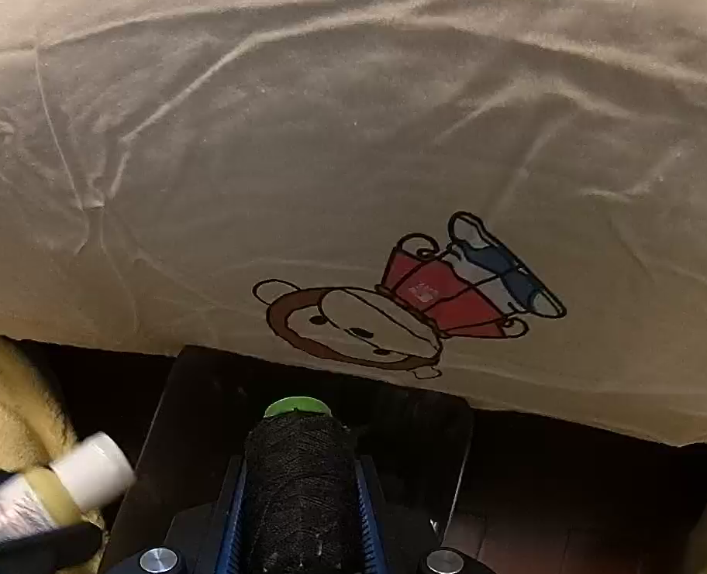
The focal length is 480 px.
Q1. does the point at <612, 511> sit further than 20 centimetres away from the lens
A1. yes

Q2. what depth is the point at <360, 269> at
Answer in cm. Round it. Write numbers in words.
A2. fifteen centimetres

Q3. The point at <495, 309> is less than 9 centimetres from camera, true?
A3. no

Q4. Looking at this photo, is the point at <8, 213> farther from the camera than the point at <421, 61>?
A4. yes

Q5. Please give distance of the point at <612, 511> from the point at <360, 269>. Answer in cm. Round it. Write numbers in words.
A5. forty centimetres

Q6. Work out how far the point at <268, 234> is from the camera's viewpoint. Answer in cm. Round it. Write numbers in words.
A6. fifteen centimetres

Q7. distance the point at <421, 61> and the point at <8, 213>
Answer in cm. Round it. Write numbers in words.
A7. seventeen centimetres

